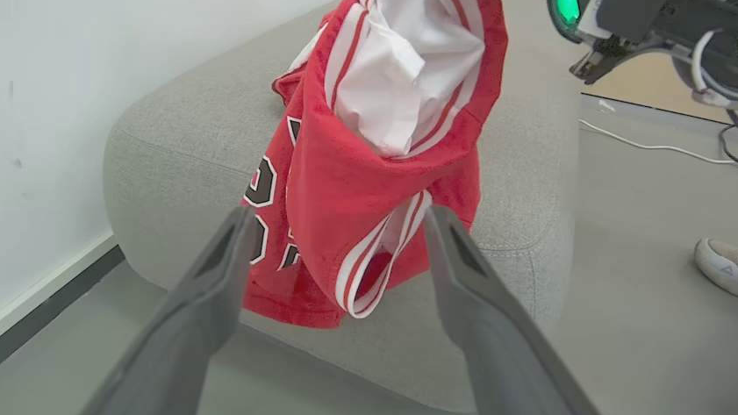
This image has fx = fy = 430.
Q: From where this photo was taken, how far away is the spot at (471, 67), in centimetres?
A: 23.0 centimetres.
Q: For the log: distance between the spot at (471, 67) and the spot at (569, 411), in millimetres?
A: 196 millimetres.
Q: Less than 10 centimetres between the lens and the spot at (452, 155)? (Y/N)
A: N.
